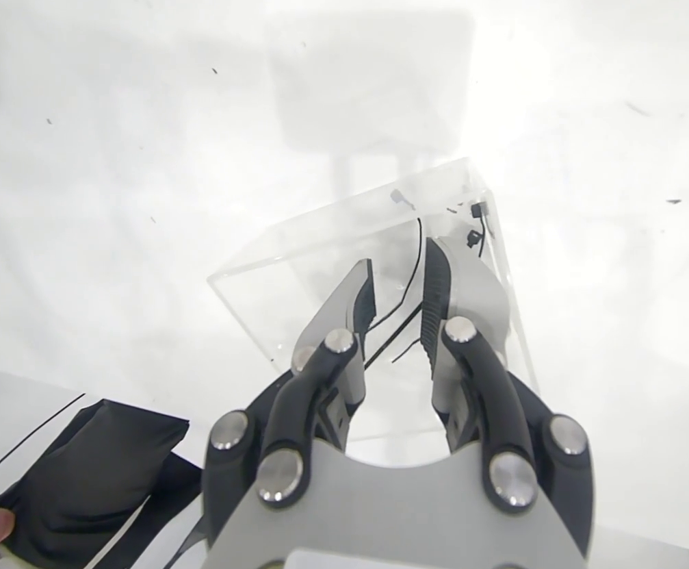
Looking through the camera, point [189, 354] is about 0.21 meters away.
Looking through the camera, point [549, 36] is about 0.08 meters away.
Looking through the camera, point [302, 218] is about 0.13 meters away.
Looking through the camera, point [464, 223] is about 0.12 meters away.
